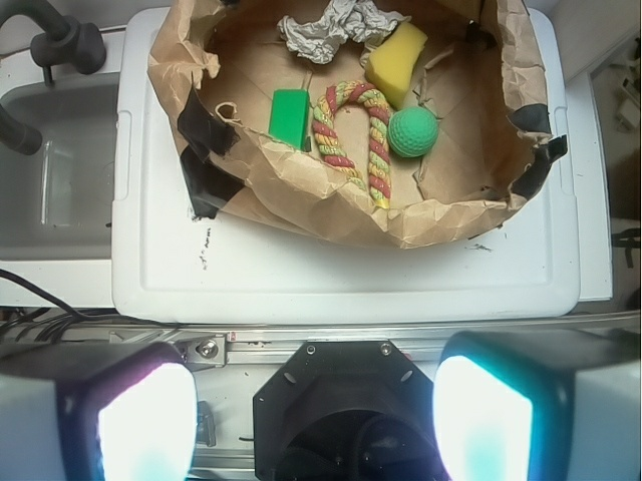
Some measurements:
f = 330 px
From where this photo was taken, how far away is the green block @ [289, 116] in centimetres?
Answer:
27.4 cm
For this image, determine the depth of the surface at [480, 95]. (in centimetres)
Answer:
28.7 cm
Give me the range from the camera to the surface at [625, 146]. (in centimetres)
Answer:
27.2 cm
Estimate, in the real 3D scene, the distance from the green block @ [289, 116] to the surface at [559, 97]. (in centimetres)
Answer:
24.1 cm
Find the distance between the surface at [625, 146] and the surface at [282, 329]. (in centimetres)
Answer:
35.3 cm
